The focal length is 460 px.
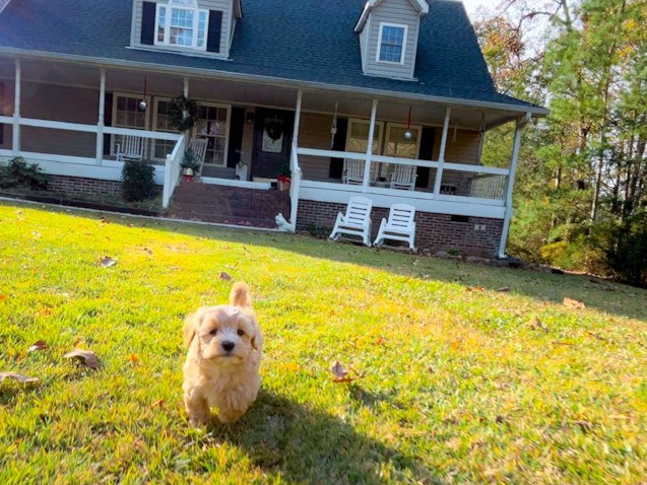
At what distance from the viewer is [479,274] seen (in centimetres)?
928

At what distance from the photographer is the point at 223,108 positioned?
1587 centimetres

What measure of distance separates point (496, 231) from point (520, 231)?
4.19 meters

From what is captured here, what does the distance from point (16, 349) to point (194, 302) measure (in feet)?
5.50

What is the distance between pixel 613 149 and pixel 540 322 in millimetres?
12211

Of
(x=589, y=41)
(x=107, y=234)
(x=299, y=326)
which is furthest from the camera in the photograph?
(x=589, y=41)

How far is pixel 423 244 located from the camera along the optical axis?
13809 mm

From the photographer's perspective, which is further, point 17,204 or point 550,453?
point 17,204

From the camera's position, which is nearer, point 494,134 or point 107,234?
point 107,234

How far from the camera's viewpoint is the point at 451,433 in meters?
2.43

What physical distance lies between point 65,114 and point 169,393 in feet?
51.7

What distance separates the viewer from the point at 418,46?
17.2 meters

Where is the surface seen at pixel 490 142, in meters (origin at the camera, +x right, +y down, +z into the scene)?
(8.81, -5.36, 26.86)

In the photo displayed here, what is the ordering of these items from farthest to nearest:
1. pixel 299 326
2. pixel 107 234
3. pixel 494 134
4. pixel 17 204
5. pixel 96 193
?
pixel 494 134, pixel 96 193, pixel 17 204, pixel 107 234, pixel 299 326

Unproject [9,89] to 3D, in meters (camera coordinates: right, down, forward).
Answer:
(-10.52, -5.14, 14.17)

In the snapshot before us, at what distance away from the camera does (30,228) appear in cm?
633

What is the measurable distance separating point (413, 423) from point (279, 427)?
2.43 ft

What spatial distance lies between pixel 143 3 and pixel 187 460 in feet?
51.4

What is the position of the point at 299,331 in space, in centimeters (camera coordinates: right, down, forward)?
(-22, 74, 375)

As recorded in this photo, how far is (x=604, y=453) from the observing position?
2.42 m

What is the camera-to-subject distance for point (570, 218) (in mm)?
16796

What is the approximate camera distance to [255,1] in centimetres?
1712

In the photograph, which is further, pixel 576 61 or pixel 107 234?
pixel 576 61
